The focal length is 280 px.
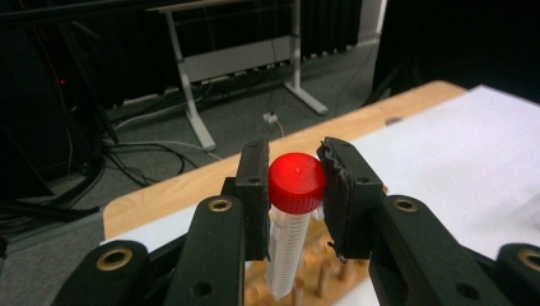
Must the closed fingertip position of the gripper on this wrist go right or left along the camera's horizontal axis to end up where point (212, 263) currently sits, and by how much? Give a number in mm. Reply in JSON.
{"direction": "left", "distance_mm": 22}

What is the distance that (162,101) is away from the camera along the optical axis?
6.352 ft

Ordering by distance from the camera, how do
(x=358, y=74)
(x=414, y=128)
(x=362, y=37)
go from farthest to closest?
(x=362, y=37)
(x=358, y=74)
(x=414, y=128)

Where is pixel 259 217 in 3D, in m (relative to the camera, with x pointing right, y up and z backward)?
(-0.003, -0.018, -0.078)

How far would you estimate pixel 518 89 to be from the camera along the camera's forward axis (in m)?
0.983

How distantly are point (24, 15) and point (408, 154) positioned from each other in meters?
1.064

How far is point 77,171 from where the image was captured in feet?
4.490

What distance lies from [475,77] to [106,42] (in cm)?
198.4

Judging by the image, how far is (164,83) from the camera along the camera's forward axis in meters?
2.010

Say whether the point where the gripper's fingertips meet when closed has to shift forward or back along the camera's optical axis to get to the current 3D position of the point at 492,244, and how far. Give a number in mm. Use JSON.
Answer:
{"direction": "forward", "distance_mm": 208}

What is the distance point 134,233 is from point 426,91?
2.226ft

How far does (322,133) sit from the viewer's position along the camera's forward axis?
0.547m

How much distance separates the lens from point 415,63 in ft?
4.862

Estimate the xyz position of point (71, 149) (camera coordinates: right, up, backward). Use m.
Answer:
(-0.881, 0.014, -1.225)

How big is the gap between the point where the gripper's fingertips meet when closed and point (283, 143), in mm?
415

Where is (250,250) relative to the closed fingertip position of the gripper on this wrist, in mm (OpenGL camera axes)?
(-16, -22, 31)

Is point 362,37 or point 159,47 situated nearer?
point 159,47

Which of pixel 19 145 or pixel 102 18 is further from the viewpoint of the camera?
pixel 102 18

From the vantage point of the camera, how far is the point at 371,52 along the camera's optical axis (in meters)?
2.499

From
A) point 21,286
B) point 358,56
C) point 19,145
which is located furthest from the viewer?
point 358,56

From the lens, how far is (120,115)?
5.989 ft

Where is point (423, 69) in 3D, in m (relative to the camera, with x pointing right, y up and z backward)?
(0.813, 0.438, -1.442)

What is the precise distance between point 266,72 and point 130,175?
4.507 ft

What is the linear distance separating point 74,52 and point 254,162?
138.3 cm

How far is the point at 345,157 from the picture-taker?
8.8cm

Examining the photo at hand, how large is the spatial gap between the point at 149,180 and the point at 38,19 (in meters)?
0.757

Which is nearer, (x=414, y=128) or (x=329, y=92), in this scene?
(x=414, y=128)
